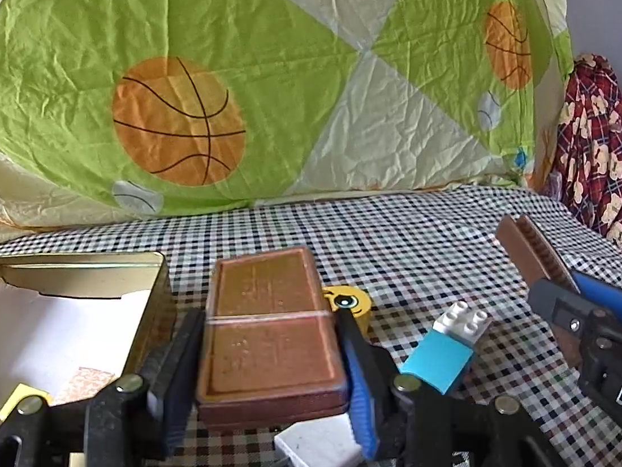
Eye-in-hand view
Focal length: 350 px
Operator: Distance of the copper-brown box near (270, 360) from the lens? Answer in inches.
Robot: 3.8 inches, roughly.
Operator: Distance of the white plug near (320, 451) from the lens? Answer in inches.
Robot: 5.5 inches, roughly.
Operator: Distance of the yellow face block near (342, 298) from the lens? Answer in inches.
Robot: 9.3 inches, roughly.
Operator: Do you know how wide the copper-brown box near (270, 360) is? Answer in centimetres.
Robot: 4.2 centimetres or so.
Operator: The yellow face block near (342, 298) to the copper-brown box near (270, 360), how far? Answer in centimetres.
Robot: About 15.0 centimetres, straight-line.
